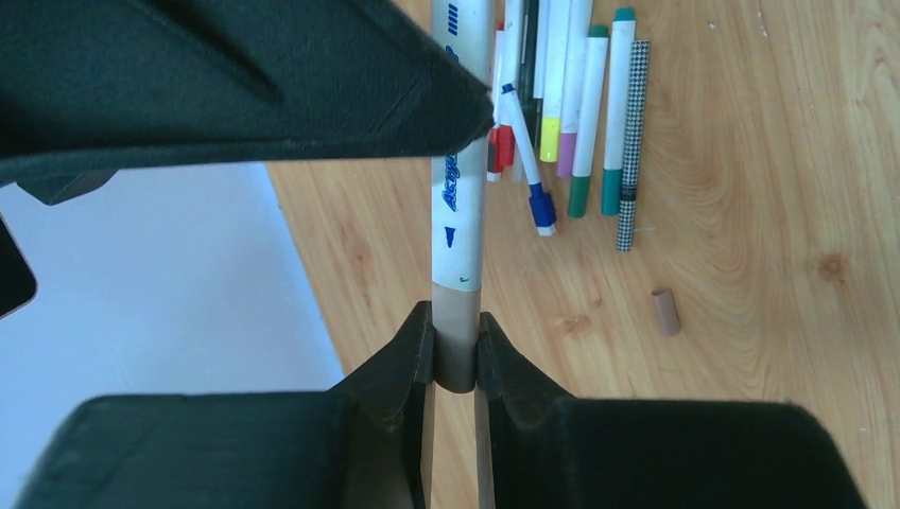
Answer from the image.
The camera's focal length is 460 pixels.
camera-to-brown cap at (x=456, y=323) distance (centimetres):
11.1
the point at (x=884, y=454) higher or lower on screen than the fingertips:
lower
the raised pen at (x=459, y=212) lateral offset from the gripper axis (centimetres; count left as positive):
-0.1
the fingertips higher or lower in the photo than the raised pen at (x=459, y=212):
lower
